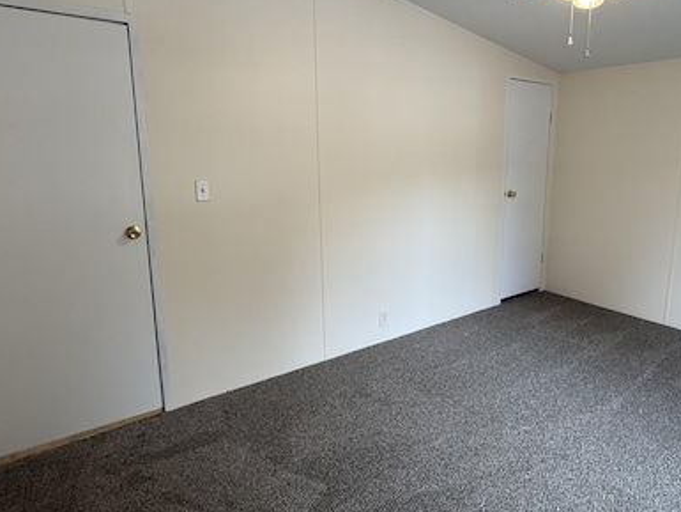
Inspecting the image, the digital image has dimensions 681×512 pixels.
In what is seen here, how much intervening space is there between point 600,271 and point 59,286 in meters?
3.99

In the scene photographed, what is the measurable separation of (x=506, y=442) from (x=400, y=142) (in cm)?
201

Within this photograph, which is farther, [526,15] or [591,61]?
[591,61]

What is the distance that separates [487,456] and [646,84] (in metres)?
3.13

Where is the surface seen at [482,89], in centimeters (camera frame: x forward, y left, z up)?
(333, -118, 136)

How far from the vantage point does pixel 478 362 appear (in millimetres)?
2944

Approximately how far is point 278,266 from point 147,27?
1.42 metres

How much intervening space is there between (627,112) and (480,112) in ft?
4.20

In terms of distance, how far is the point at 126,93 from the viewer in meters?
2.26

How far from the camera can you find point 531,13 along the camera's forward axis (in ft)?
8.67

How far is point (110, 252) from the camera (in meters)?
2.38

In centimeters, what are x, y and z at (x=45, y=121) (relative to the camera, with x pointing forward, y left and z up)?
(215, 129, 62)

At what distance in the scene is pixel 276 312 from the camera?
112 inches

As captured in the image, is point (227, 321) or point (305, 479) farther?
point (227, 321)

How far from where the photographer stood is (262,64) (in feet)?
8.24

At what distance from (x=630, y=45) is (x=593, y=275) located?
6.57 ft

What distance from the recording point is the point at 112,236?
2.36 metres

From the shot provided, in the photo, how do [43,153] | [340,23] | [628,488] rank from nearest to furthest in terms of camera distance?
[628,488]
[43,153]
[340,23]

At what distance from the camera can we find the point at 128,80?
7.41 feet

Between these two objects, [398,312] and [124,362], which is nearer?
[124,362]

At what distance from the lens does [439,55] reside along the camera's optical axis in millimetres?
3072

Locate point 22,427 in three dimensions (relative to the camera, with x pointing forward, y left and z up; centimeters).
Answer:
(238, 147, -80)

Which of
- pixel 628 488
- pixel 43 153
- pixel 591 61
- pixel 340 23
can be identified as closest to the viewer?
pixel 628 488
